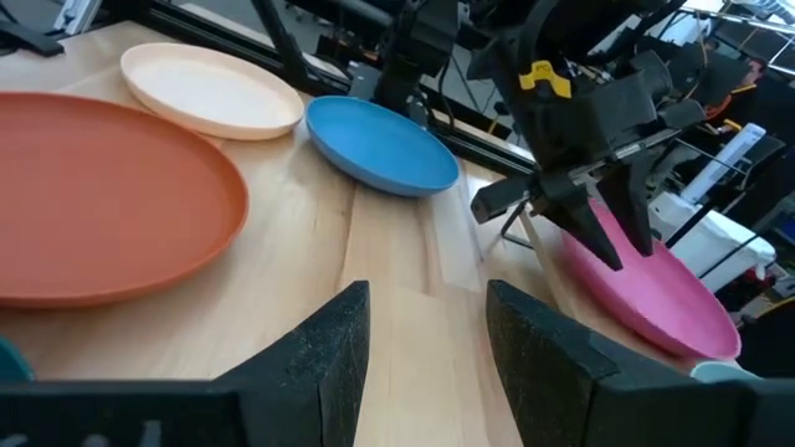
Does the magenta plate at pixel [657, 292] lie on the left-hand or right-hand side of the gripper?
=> right
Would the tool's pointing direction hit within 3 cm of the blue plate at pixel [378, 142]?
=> no
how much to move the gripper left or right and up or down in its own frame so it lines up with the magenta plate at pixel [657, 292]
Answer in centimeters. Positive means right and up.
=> 27.1, -16.4
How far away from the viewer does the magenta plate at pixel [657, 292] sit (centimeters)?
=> 43.3
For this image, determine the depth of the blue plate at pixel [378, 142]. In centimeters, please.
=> 52.5
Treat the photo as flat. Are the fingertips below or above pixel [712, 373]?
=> above
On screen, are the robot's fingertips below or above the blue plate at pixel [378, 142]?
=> below
